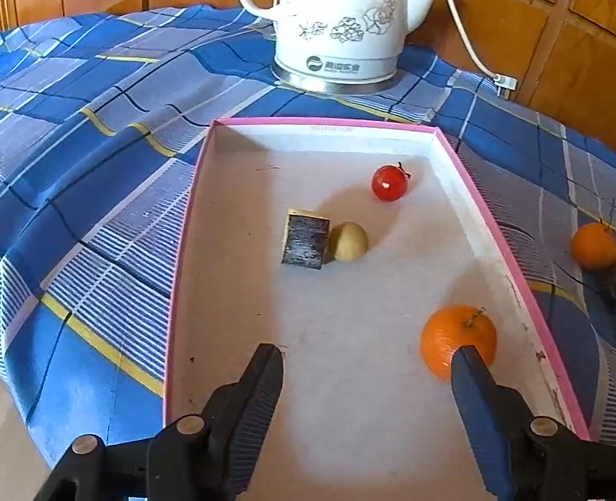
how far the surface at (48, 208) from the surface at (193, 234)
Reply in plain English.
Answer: approx 11.6 cm
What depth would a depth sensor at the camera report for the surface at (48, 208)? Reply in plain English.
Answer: Its depth is about 21.3 cm.
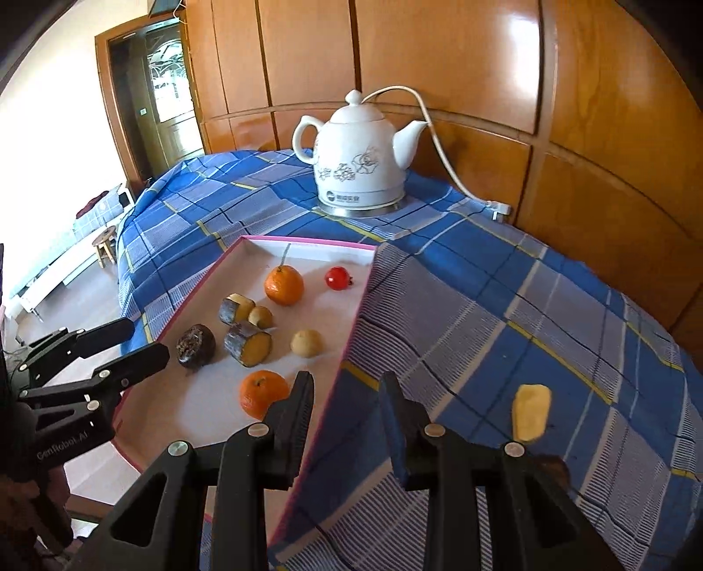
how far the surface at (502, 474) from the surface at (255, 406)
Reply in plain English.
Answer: approx 16.5 cm
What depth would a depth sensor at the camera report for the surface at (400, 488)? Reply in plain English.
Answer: Its depth is about 15.2 cm.
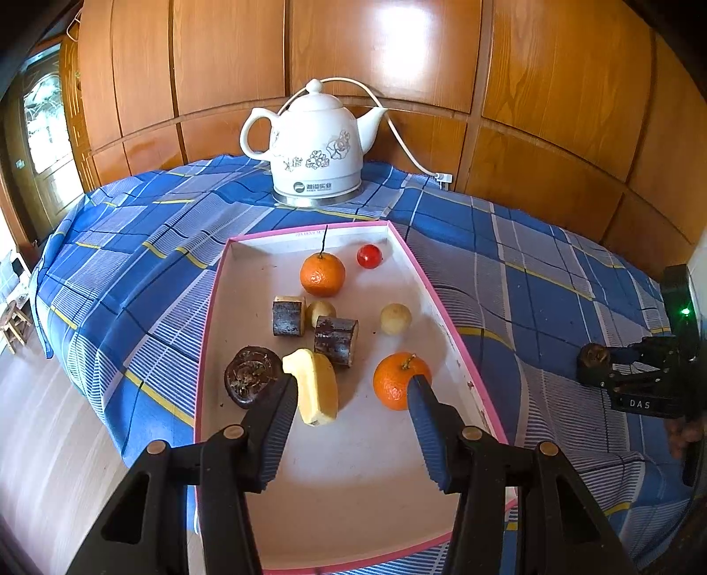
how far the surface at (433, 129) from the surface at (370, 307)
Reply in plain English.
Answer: approx 40.6 cm
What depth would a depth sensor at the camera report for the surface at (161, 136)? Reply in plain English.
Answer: Its depth is about 56.3 cm.
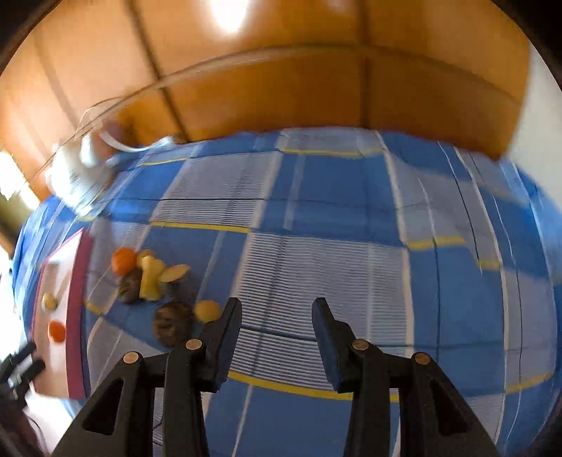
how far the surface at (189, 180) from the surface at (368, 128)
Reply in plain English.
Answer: approx 33.7 cm
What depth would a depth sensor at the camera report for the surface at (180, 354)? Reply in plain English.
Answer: Its depth is about 6.7 cm.
